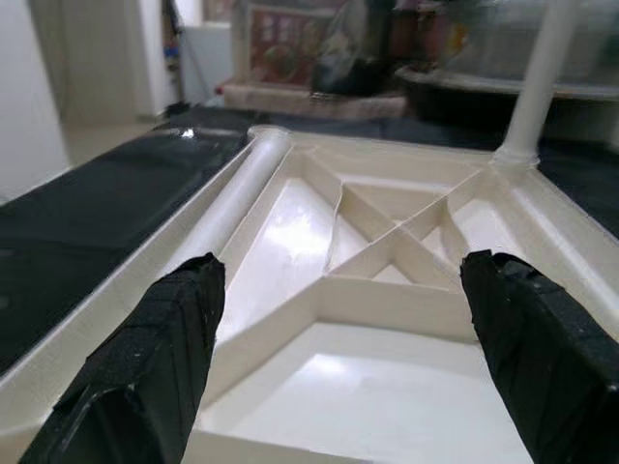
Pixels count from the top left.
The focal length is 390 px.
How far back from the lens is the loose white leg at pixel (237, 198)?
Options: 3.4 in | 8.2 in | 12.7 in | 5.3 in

12.7 in

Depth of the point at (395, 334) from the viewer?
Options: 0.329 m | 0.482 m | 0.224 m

0.224 m

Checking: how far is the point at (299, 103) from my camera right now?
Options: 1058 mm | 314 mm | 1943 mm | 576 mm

1058 mm

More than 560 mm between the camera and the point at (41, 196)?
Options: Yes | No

No

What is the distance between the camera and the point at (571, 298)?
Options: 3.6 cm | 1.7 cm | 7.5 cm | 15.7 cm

7.5 cm

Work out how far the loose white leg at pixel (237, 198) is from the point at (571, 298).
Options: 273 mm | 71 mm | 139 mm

273 mm

